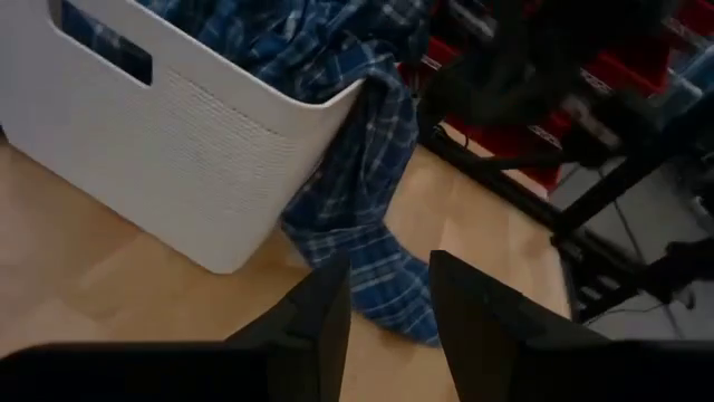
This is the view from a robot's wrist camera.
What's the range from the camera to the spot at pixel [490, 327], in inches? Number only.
2.7
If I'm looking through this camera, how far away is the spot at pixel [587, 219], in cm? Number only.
72.5
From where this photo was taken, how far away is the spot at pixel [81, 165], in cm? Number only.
31.7
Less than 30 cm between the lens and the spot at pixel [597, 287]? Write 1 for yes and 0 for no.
0
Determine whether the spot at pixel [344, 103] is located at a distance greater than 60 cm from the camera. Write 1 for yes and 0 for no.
0
